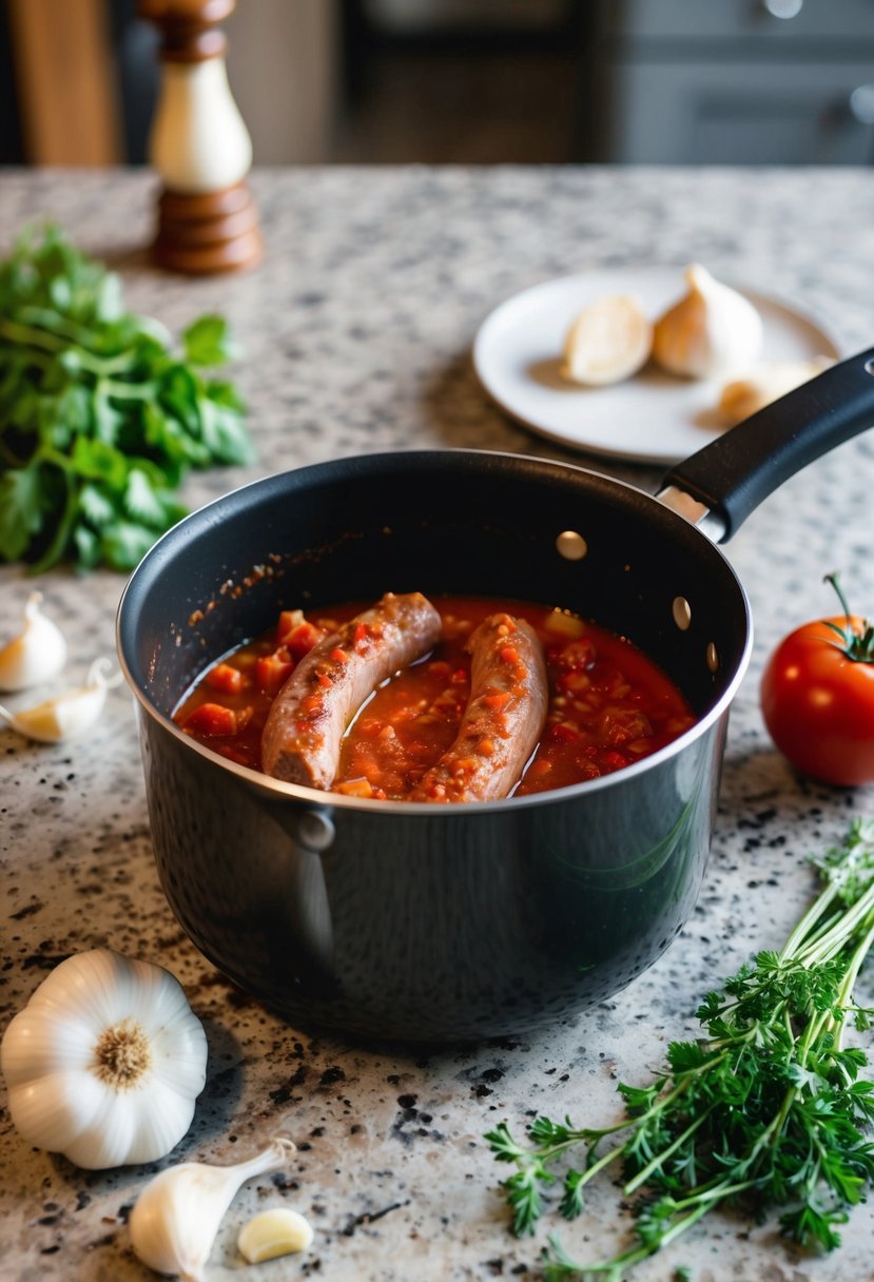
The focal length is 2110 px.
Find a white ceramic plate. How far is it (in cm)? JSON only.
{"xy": [635, 401], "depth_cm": 91.6}
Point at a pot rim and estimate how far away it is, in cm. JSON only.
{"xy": [428, 808], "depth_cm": 53.3}
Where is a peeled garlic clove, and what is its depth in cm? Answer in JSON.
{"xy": [765, 387], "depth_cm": 87.9}
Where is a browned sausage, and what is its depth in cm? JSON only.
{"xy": [341, 684], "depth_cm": 65.0}
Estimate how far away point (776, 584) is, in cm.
81.2
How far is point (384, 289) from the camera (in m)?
1.04
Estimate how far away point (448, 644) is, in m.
0.72
